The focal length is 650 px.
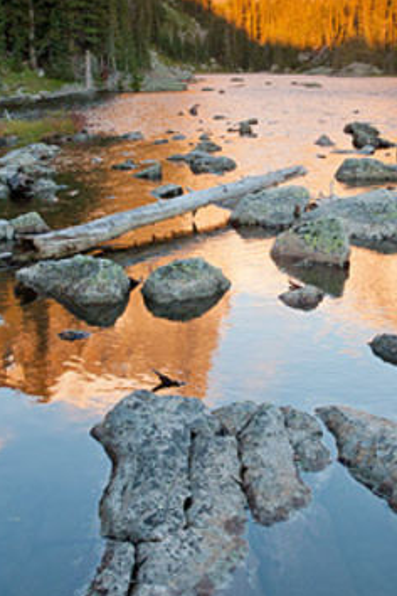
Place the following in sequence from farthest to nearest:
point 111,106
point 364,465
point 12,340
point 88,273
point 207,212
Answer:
point 111,106, point 207,212, point 88,273, point 12,340, point 364,465

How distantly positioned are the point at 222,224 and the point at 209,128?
2216 centimetres

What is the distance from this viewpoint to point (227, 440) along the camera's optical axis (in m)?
6.37

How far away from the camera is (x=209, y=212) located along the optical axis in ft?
57.3

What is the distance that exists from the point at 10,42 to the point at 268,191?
159 feet

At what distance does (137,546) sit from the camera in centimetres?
521

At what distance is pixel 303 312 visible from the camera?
1064 cm

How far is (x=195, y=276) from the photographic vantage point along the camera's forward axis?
11306 millimetres

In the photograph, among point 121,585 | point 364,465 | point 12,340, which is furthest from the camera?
point 12,340

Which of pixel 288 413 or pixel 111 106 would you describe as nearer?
pixel 288 413

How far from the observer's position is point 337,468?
6291mm

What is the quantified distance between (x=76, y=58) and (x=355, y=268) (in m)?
58.5

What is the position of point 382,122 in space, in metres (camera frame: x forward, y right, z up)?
(40.22, 11.93, 11.41)

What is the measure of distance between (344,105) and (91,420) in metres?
52.4

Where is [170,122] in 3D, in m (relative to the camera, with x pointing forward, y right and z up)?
(40.87, -1.74, 11.33)

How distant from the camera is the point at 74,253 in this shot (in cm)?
1332

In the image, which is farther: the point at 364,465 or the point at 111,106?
the point at 111,106

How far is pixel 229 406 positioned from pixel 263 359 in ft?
6.50

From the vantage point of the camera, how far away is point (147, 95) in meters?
69.0

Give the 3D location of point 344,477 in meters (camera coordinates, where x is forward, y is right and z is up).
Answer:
(6.15, 1.36, -1.64)

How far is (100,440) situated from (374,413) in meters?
2.99

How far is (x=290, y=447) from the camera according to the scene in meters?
6.29
